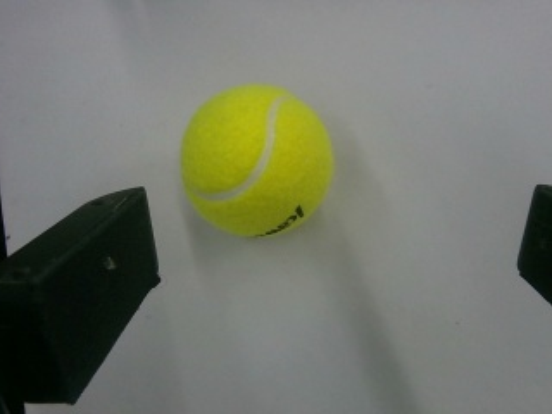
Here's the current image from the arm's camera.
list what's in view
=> A tennis ball on a pale surface, with two dark gripper fingers at the edges.
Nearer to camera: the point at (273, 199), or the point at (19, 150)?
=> the point at (273, 199)
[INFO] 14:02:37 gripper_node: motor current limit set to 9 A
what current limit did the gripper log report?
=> The log shows a motor current limit of 9 A.
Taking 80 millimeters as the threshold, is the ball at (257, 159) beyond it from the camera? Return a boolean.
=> true
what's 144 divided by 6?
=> 144 divided by 6 is 24.
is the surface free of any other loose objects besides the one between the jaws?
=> Yes, nothing else is lying on it.
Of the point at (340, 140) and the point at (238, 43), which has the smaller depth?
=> the point at (340, 140)
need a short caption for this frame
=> A wrist camera's view of a tennis ball resting on a plain pale surface.
